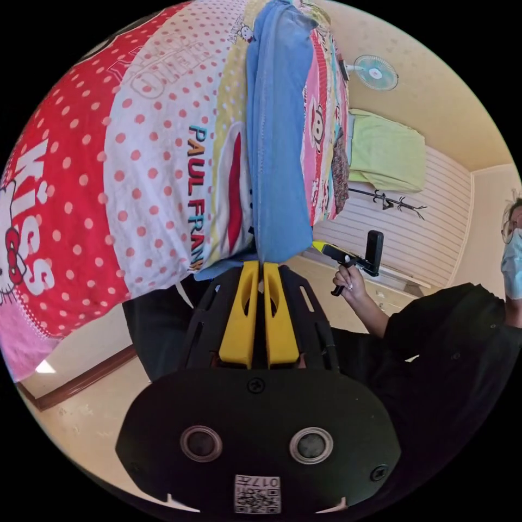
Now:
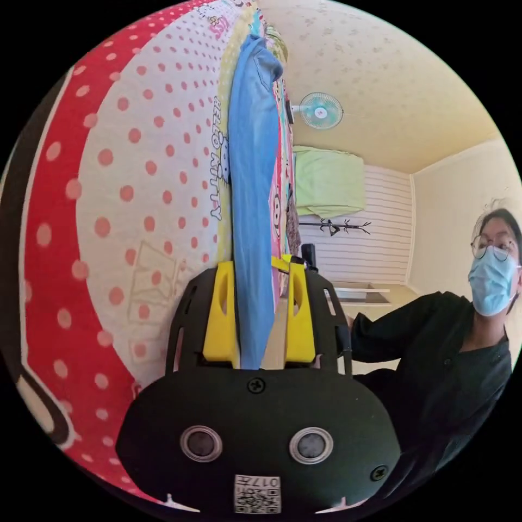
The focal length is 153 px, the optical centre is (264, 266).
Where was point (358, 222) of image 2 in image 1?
[413, 203]
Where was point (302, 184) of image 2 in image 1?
[359, 147]
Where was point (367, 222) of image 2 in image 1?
[423, 205]
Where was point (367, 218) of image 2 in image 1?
[423, 203]
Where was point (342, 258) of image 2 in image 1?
[390, 238]
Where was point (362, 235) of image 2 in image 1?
[416, 219]
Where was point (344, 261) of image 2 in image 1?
[391, 242]
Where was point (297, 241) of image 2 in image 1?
[344, 194]
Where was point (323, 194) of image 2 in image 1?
[380, 164]
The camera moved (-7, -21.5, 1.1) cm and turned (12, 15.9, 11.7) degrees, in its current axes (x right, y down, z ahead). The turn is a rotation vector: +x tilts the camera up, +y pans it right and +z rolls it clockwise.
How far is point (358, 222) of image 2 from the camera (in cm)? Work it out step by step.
Match in image 1: (413, 203)
Lens distortion: too large to triangulate
Estimated depth ≈ 244.7 cm
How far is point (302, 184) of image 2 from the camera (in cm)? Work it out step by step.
Match in image 1: (359, 147)
Lens distortion: too large to triangulate
Estimated depth ≈ 210.4 cm
